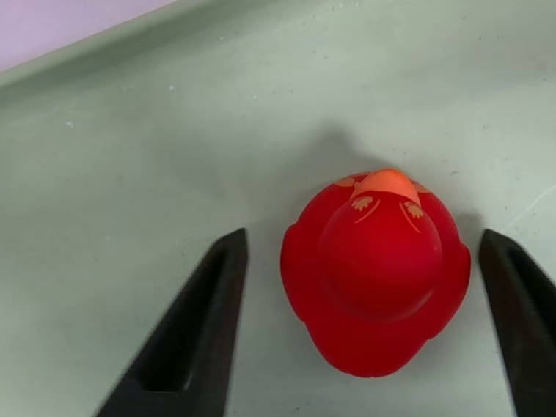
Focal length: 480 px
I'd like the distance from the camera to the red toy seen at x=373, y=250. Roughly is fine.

Roughly 4 in

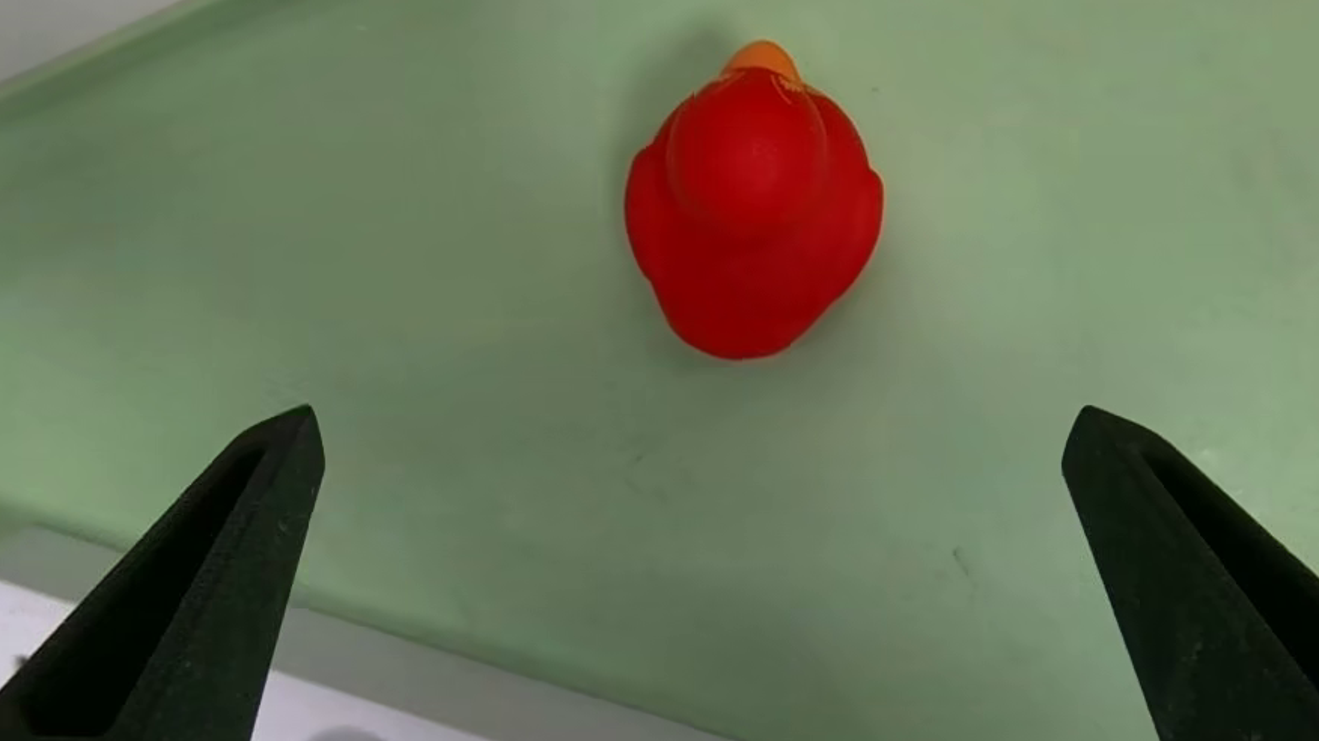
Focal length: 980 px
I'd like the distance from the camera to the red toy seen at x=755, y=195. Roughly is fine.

Roughly 6 in

